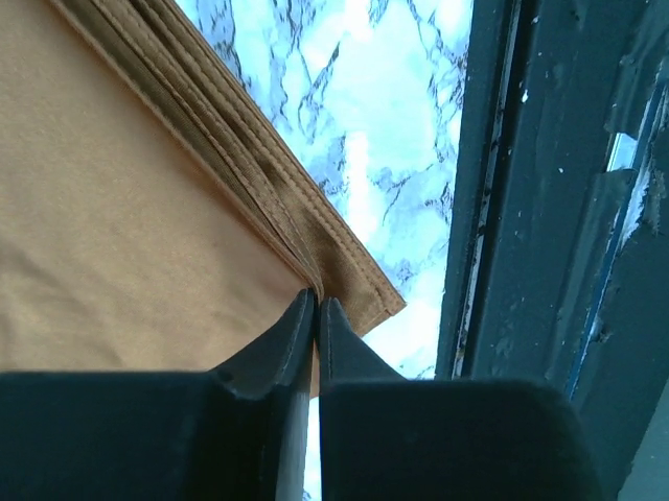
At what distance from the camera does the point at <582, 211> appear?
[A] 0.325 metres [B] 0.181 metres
B
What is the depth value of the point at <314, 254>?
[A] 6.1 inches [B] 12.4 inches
A
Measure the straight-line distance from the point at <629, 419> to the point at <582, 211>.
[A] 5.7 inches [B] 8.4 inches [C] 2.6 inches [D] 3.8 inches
A
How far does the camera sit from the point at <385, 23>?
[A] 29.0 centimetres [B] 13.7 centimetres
B
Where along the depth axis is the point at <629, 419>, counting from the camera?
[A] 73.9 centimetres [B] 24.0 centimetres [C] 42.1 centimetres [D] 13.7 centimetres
B
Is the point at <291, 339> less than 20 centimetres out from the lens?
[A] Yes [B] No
A
